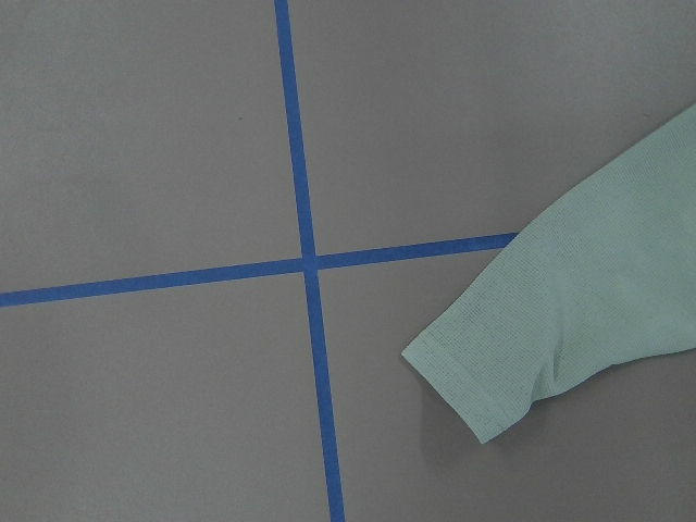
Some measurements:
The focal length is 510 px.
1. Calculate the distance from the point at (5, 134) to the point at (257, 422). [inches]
roughly 11.1 inches
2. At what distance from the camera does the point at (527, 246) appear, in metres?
roughly 0.354 metres
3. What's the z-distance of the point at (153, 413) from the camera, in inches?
roughly 13.9 inches
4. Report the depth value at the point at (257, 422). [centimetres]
roughly 35.2 centimetres
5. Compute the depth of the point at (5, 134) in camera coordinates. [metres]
roughly 0.375 metres
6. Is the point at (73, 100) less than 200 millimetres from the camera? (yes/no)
no
